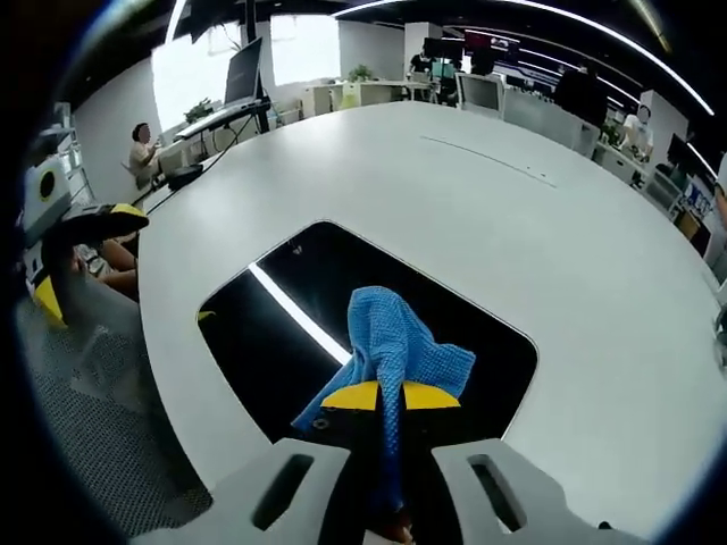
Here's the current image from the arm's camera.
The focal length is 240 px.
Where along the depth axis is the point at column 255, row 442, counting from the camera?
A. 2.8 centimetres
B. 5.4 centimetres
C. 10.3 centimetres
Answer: C
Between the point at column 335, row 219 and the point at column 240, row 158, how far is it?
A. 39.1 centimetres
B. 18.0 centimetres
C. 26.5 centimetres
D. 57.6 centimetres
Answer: A
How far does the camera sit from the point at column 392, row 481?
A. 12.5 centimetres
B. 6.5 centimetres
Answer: B
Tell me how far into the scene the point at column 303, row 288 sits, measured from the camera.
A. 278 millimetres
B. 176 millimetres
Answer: B
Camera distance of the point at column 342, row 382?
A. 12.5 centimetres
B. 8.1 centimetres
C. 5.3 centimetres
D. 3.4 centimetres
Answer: A
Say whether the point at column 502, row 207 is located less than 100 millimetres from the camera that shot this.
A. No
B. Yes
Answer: A
